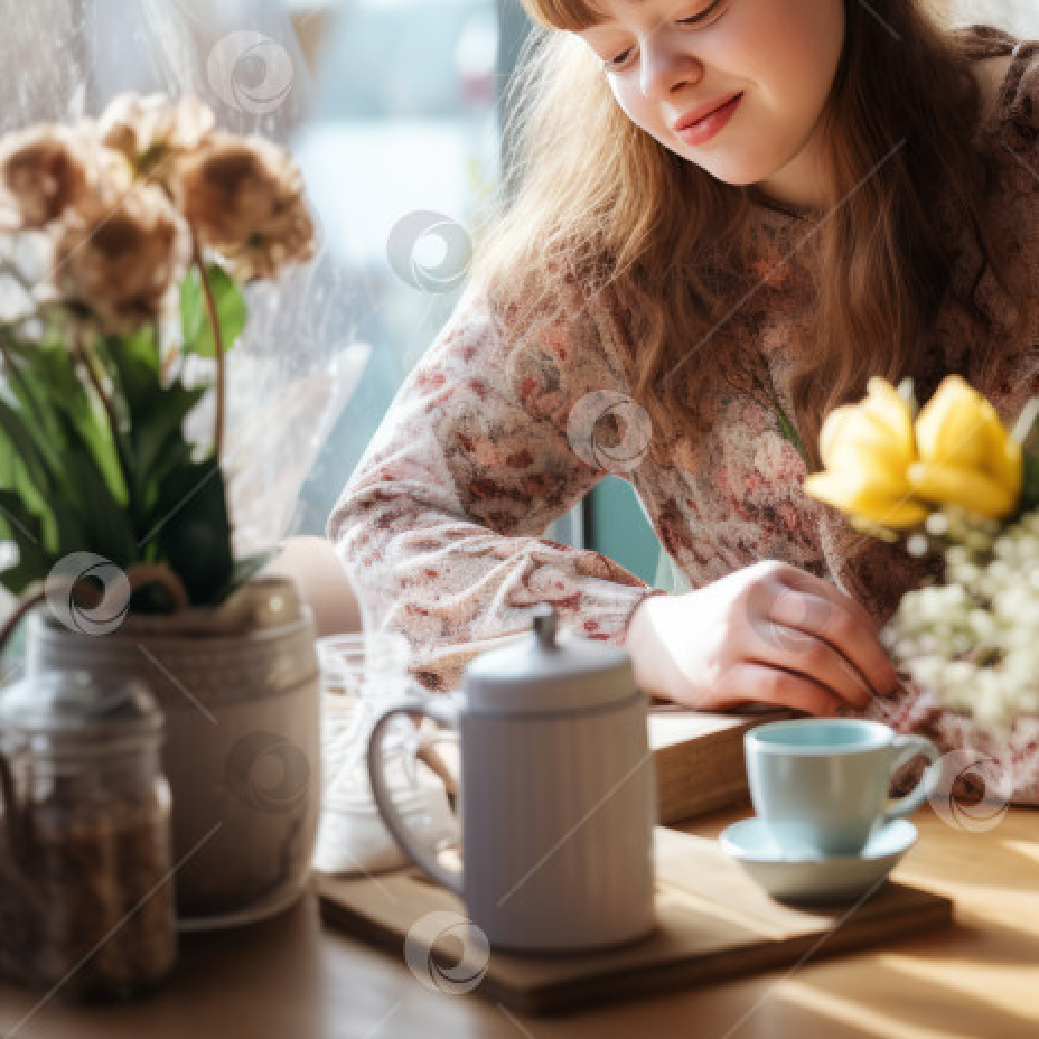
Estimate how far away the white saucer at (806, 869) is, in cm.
93.0
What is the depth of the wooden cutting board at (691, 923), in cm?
90.4
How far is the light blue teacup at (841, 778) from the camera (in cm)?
93.3
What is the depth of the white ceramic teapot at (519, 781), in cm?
87.1
